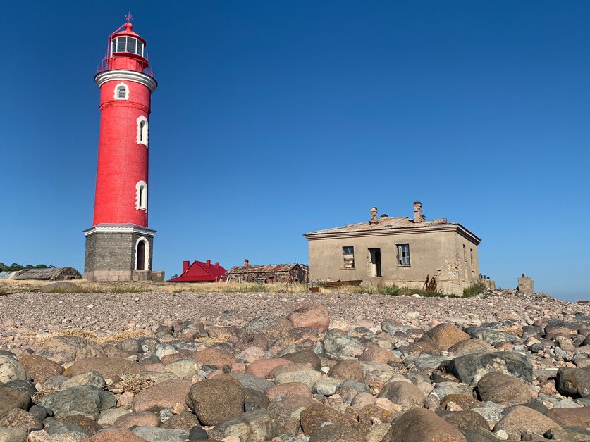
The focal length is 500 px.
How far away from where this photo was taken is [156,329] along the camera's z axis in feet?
34.4

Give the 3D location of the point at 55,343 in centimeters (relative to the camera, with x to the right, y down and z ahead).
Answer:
(-363, 185, 748)

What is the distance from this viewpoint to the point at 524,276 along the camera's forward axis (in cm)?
2669

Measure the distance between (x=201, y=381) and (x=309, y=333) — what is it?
404 centimetres

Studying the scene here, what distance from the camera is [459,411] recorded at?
5.32 metres

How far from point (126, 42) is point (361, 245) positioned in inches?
706

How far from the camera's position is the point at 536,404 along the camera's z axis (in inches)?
224

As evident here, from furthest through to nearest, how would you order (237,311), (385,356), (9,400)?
(237,311) → (385,356) → (9,400)

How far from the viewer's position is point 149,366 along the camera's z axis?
706 centimetres

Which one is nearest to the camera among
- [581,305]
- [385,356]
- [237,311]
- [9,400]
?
[9,400]

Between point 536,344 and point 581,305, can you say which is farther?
point 581,305

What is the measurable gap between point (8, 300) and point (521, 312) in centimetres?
1482

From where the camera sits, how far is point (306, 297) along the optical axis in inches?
620

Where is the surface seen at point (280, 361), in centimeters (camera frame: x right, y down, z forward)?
(-21, 199, 710)

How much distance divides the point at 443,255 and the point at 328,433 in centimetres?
1958

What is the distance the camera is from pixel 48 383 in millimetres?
6154

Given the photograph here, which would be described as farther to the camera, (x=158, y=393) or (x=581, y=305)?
(x=581, y=305)

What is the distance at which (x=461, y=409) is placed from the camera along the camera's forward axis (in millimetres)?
5522

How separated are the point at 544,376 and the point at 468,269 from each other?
19.7 m

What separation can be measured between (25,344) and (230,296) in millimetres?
8005

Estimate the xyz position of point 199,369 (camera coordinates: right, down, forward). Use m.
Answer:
(-1.36, 2.10, 7.05)

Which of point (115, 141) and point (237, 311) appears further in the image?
point (115, 141)

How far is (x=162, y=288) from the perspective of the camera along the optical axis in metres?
20.7
